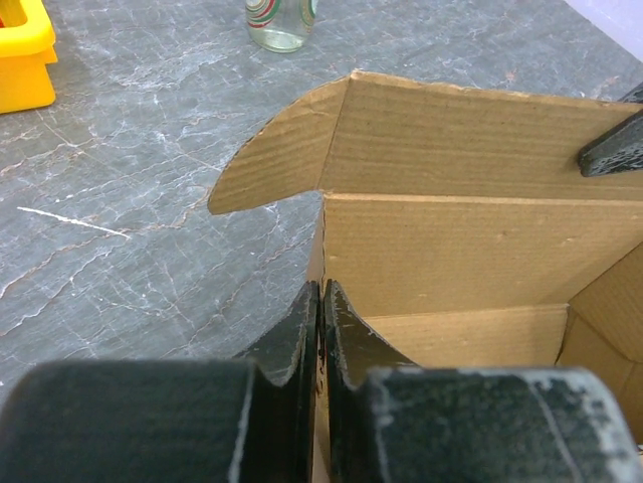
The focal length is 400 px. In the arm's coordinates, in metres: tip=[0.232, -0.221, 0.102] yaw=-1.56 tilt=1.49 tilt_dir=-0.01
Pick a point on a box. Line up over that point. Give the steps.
Box: pixel (467, 238)
Going straight down, the gripper lands at: (290, 369)
Gap right in the picture ≈ 0.062 m
Gap up in the picture ≈ 0.028 m
Picture right, in the arm's axes = (cos(yaw), sin(yaw)) = (cos(-1.56), sin(-1.56)) = (0.011, -1.000)
Picture up, in the arm's axes = (-sin(yaw), cos(yaw)) = (1.000, 0.011)
Move = gap right × picture right + gap up × picture up = 0.062 × (0.011, -1.000) + 0.028 × (1.000, 0.011) = (0.029, -0.062) m
Target = tip + move = (0.232, -0.221) + (0.029, -0.062) = (0.261, -0.283) m
Length of the move = √(0.029² + (-0.062)²) = 0.068 m
Lined up before moving (within 0.02 m)? 0.068 ≥ 0.02, so no
